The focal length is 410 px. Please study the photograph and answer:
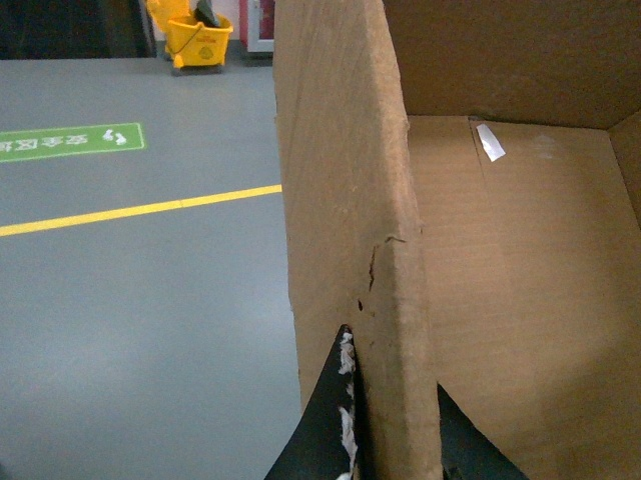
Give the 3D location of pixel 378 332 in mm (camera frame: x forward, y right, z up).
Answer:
(74, 9, -15)

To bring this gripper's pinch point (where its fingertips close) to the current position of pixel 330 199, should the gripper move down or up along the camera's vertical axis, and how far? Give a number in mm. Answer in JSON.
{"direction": "up", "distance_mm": 36}

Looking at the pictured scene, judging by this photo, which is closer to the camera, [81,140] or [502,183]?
[502,183]

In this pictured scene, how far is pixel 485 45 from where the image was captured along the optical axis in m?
0.245

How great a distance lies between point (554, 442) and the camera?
0.259m

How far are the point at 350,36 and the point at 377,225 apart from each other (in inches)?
1.82

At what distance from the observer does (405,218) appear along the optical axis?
2.68 inches

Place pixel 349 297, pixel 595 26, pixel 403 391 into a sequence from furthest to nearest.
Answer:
pixel 595 26
pixel 349 297
pixel 403 391

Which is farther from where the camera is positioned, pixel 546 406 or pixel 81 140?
pixel 81 140

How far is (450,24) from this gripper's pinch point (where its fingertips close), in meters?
0.203

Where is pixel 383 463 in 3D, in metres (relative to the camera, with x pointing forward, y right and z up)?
(0.072, 0.009, -0.038)

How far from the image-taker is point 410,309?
0.215 feet

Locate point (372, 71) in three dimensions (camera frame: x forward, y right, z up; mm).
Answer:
(79, 8, 35)

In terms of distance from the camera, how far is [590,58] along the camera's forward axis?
0.267 m

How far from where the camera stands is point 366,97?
8.1 cm

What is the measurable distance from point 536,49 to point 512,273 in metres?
0.148

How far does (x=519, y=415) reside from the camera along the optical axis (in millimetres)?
258

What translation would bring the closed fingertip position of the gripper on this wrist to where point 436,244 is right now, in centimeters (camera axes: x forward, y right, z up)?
(18.2, 6.5, 2.6)

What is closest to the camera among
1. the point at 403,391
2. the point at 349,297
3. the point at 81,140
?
the point at 403,391

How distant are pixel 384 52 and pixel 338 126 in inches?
0.90

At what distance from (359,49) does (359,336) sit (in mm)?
61

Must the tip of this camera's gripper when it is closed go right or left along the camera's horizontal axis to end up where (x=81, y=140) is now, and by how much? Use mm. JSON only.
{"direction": "left", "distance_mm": 1128}

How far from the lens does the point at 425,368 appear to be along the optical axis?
0.212 feet

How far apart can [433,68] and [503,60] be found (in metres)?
0.046

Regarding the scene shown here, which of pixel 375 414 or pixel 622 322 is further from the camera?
pixel 622 322

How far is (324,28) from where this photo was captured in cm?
10.6
